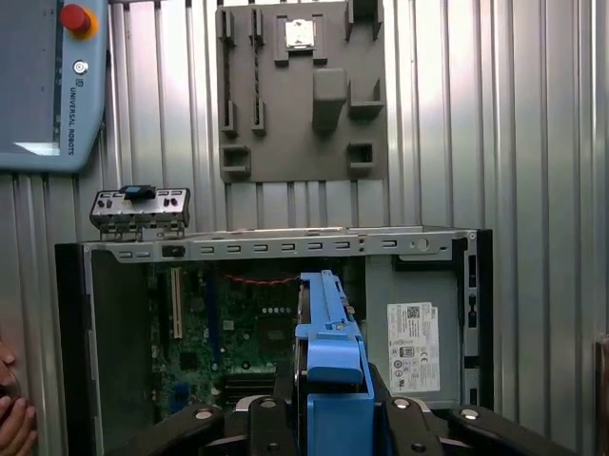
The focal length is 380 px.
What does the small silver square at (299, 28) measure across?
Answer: The small silver square at (299, 28) measures 3.4 cm across.
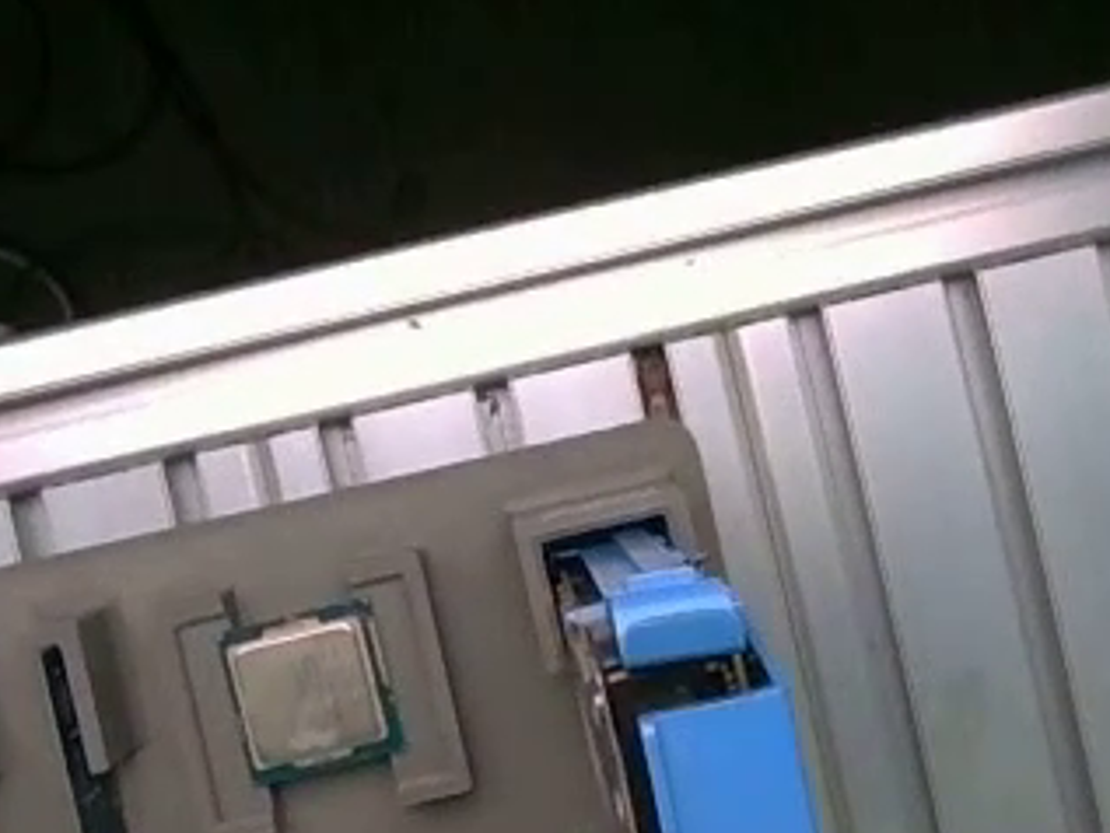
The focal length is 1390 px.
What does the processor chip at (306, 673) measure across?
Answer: The processor chip at (306, 673) measures 3.4 cm across.
